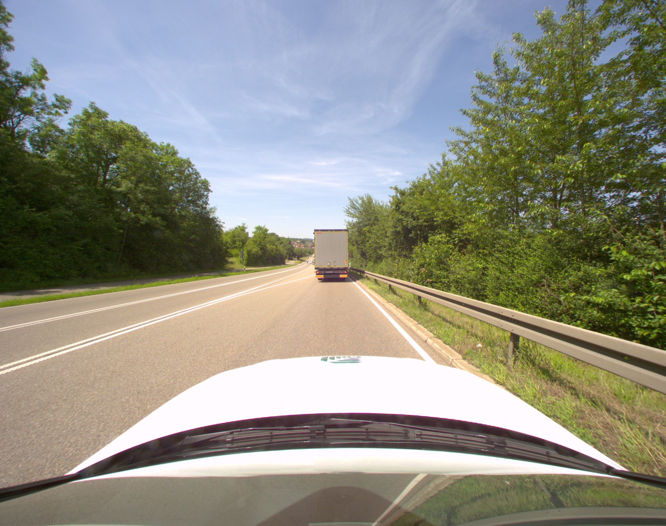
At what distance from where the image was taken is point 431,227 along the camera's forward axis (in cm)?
1391

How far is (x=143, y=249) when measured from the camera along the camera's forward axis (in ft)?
89.1

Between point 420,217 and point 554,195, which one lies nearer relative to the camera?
point 554,195

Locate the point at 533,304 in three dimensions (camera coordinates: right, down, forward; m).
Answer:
(4.63, 1.01, 5.89)

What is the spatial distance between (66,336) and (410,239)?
54.5 feet

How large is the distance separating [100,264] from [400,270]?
82.3ft

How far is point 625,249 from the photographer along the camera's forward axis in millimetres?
4290

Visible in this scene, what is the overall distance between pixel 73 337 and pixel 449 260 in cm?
1094

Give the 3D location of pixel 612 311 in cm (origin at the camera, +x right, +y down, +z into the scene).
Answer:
(482, 87, 438)

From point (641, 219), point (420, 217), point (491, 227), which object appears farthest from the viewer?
point (420, 217)

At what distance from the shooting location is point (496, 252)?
286 inches

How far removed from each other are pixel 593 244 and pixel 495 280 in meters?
2.14

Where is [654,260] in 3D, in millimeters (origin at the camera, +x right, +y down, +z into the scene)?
(5138, -25, 4040)

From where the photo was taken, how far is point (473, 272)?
7.79m

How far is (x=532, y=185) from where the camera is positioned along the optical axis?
22.0ft

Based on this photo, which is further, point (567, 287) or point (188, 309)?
point (188, 309)

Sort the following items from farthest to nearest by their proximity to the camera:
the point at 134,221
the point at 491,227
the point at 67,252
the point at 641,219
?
the point at 134,221, the point at 67,252, the point at 491,227, the point at 641,219

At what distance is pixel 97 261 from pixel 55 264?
417 centimetres

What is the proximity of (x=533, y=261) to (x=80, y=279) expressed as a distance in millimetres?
27811

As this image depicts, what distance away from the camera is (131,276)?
2413cm

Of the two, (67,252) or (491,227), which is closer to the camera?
(491,227)

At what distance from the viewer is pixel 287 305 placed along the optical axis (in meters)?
8.69

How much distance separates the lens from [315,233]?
18.6m
